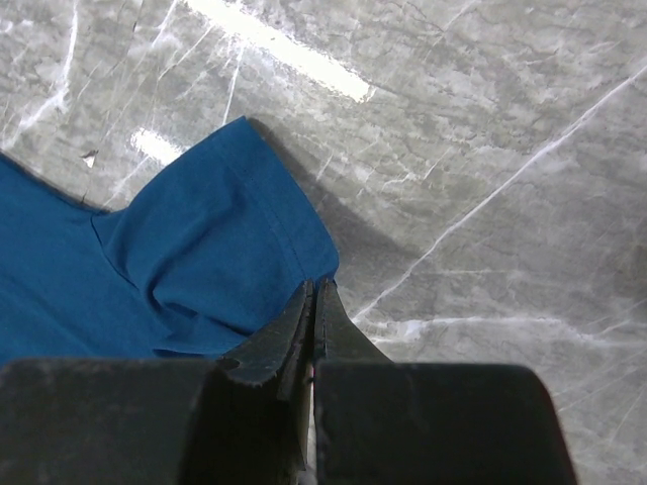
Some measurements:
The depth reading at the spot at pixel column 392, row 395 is 0.03m.
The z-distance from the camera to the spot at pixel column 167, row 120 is 0.24m.
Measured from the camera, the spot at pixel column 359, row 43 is 0.20m away.
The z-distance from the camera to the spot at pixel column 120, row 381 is 0.03m.
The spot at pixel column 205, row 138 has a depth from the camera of 0.23m.
